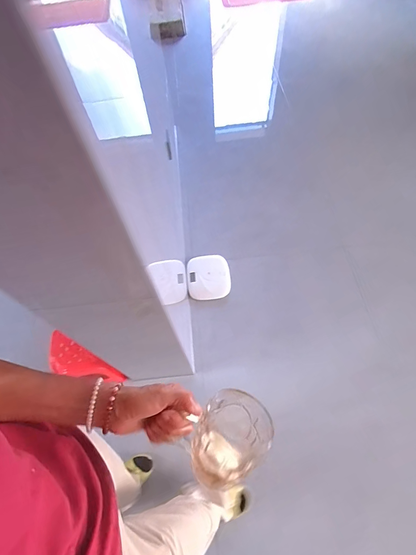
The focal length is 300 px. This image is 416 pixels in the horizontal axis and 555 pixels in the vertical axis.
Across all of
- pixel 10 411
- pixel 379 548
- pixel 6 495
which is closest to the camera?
pixel 6 495

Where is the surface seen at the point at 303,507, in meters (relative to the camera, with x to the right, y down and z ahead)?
(0.351, 0.841, 1.102)

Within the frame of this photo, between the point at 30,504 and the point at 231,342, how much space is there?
1136 mm

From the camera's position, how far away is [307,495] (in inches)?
44.01

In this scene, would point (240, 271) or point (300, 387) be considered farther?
point (240, 271)

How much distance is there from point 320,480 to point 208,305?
0.808 meters

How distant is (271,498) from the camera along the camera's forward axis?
1.134 m

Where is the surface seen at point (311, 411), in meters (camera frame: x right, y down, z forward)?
(0.428, 0.556, 1.247)

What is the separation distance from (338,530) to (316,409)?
1.282ft

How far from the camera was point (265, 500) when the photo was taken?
1.135m

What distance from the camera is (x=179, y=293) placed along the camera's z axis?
4.683 ft

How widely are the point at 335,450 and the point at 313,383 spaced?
25.3cm

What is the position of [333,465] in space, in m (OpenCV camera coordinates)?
(0.480, 0.717, 1.150)

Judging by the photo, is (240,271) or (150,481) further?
(240,271)

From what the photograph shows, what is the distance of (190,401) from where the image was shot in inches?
13.42

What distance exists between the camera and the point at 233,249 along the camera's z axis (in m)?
1.896

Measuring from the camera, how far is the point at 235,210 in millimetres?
1884

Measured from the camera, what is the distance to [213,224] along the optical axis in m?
1.881

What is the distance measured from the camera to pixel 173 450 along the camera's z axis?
1.128 metres

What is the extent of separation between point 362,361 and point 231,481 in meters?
1.179

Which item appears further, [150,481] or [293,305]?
[293,305]

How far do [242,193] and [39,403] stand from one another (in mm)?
1742

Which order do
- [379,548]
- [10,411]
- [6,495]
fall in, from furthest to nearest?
[379,548] > [10,411] > [6,495]
